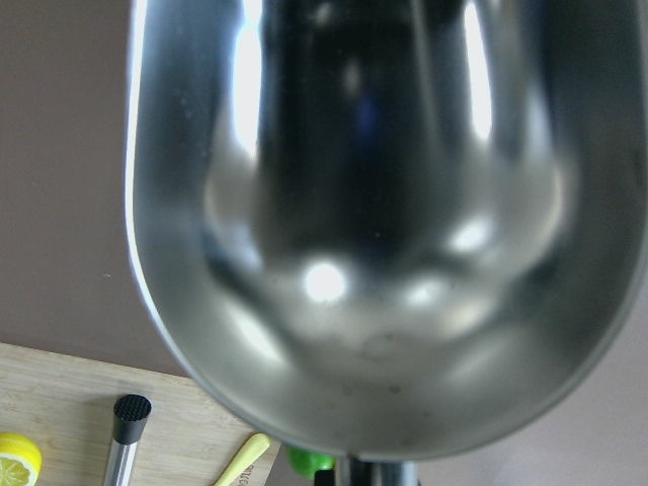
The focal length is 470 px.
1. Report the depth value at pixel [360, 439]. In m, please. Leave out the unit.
0.144
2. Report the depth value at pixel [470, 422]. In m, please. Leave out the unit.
0.165
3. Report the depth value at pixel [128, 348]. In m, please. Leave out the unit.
0.430
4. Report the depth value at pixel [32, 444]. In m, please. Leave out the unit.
0.442
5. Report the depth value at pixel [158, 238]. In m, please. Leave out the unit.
0.169
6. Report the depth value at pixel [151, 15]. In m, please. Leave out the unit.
0.161
